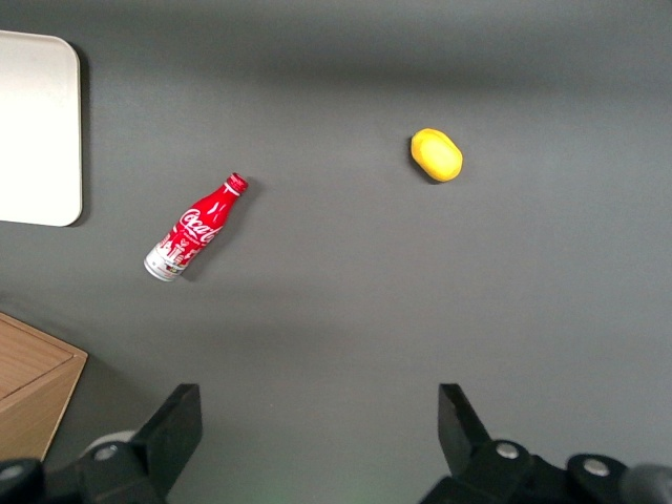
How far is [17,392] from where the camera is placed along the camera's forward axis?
529 millimetres

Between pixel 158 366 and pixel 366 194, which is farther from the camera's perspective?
pixel 158 366

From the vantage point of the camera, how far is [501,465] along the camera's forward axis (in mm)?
90

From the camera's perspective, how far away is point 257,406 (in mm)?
670

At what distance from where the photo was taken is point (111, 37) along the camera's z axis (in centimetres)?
57.0

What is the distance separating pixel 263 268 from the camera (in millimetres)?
627

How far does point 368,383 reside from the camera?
0.660 m

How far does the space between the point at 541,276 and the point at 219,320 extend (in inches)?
20.02

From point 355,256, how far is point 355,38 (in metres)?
0.313

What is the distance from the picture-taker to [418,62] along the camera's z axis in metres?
0.571

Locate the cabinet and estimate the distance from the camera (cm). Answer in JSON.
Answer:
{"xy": [32, 369], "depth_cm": 57.3}

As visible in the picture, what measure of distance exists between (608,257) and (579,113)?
0.732 feet

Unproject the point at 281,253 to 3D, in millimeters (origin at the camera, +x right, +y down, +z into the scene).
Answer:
(-90, 2, 622)

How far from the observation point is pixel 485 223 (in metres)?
0.611

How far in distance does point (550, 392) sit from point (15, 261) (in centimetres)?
88.5

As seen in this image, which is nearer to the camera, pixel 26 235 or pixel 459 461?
pixel 459 461

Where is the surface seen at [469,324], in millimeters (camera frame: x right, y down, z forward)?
(204, 115, 640)
